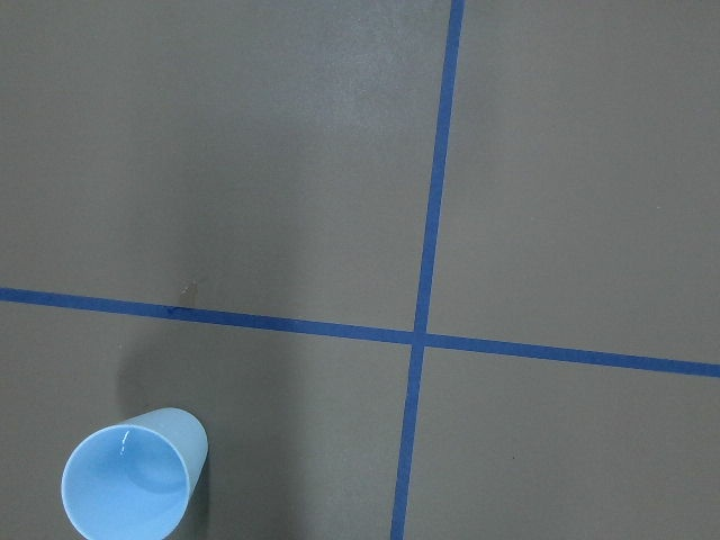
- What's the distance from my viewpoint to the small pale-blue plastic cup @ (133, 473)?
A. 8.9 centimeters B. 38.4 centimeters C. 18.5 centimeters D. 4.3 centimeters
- B. 38.4 centimeters
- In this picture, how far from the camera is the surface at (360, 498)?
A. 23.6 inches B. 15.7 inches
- B. 15.7 inches
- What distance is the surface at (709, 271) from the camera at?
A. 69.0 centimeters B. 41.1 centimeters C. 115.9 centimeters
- B. 41.1 centimeters
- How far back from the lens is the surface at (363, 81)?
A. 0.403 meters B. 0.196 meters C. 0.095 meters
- A. 0.403 meters
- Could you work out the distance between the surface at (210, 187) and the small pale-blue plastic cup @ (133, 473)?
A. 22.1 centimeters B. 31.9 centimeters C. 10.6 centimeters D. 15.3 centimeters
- A. 22.1 centimeters
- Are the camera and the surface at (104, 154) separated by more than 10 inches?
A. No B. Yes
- B. Yes
